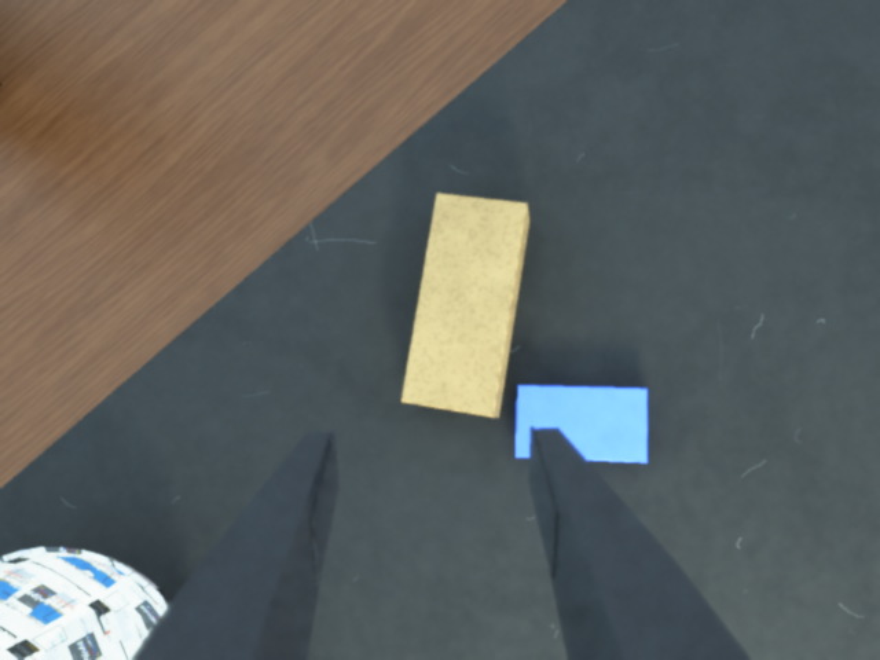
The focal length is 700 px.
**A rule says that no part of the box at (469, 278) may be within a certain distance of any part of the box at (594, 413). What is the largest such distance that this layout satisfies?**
0.8 centimeters

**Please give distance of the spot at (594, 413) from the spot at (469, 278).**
10.4 centimeters

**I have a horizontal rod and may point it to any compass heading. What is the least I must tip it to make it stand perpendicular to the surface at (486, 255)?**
90 deg

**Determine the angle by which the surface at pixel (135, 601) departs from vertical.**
47 deg

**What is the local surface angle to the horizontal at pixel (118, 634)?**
0 deg

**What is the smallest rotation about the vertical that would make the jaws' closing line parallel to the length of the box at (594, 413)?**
3 deg

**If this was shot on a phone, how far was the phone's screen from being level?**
12 deg

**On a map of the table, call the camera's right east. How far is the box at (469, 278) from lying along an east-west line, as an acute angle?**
80 deg

